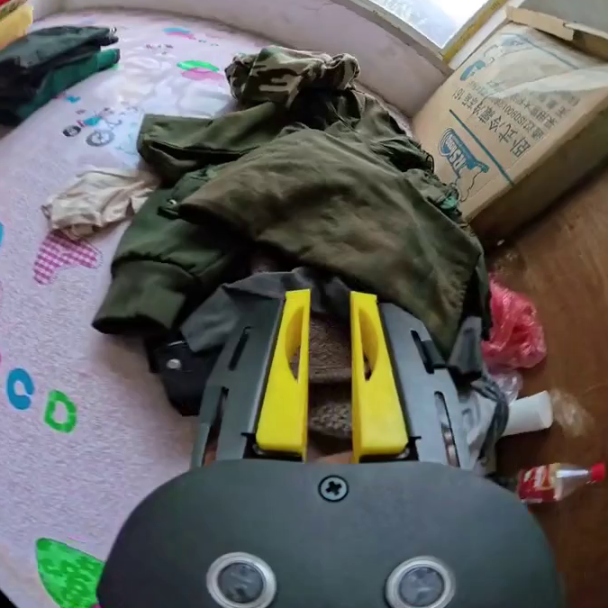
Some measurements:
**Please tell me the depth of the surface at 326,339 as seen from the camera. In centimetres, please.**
Roughly 27.7 cm

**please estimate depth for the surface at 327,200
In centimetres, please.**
Roughly 32.9 cm

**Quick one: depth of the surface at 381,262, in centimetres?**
Roughly 30.8 cm

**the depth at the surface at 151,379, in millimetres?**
Roughly 275 mm

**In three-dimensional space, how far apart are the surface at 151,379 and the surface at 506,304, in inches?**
Roughly 29.5 in

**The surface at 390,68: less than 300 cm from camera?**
Yes

